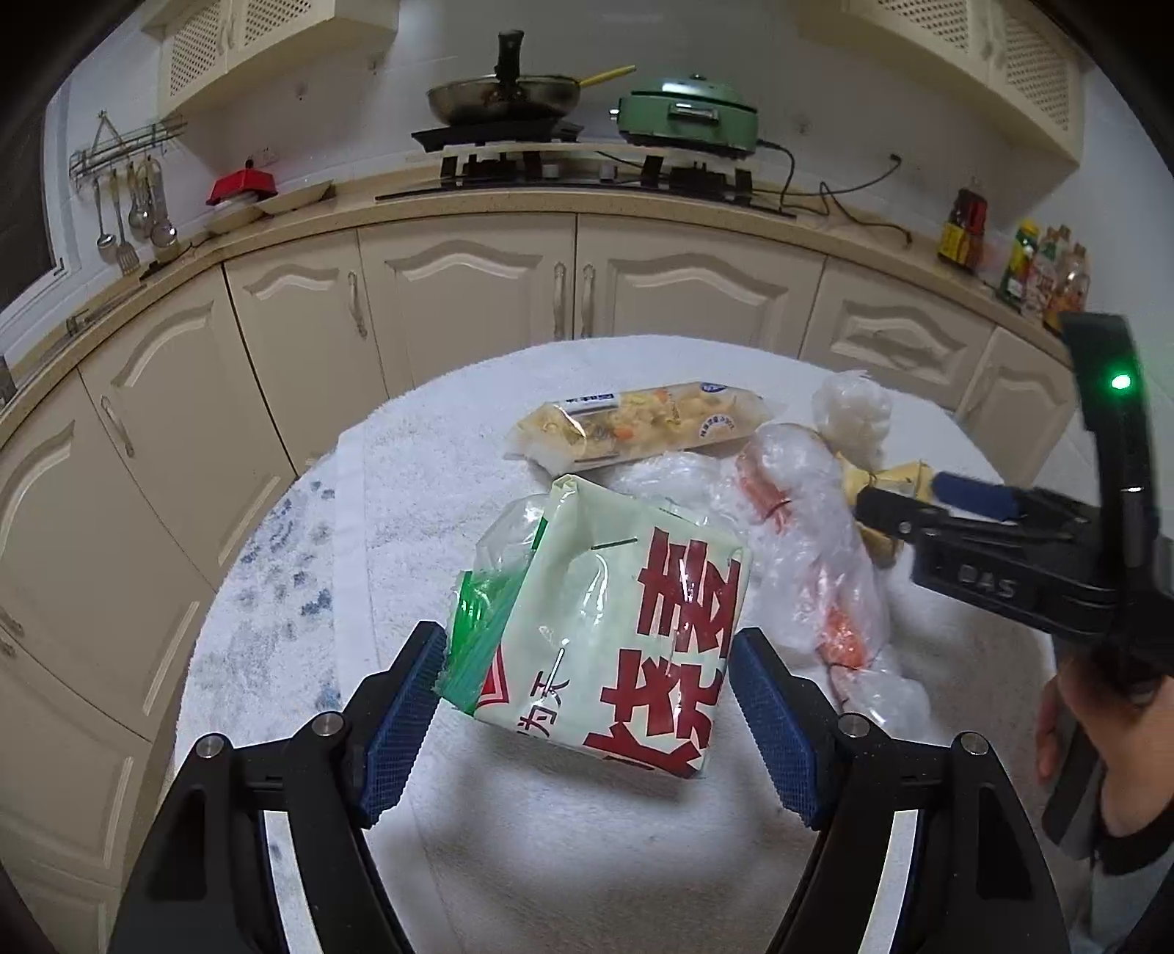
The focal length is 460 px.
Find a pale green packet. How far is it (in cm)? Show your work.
Position in the image: (624, 632)
Opposite edges: (500, 593), (726, 655)
Span in pixels = √((726 - 500)² + (655 - 593)²) = 234 px
Actual span ≈ 6.5 cm
Distance = focal length · actual span / span in pixels = 460 · 6.5 / 234 = 12.8 cm
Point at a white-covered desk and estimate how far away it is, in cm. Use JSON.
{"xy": [470, 867], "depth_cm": 12.1}
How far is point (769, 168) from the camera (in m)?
0.865
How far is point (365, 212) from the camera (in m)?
0.596
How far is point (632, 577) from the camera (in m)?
0.126
